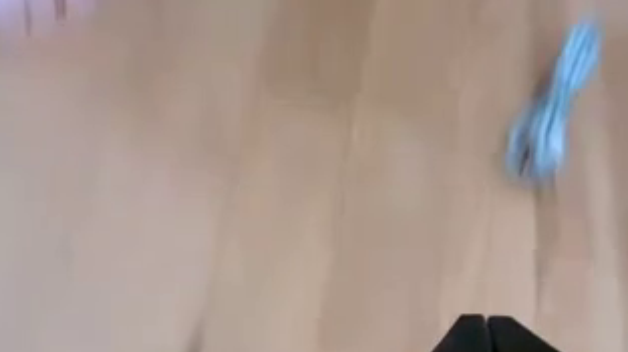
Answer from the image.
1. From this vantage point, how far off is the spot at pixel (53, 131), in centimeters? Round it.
approximately 25 centimeters
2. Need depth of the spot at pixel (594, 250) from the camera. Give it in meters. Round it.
approximately 0.30 meters
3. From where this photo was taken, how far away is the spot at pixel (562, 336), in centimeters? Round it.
approximately 27 centimeters
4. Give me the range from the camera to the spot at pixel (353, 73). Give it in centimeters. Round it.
approximately 31 centimeters
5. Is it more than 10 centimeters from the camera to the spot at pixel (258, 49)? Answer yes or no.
yes
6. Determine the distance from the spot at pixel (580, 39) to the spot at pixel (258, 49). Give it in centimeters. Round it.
approximately 17 centimeters
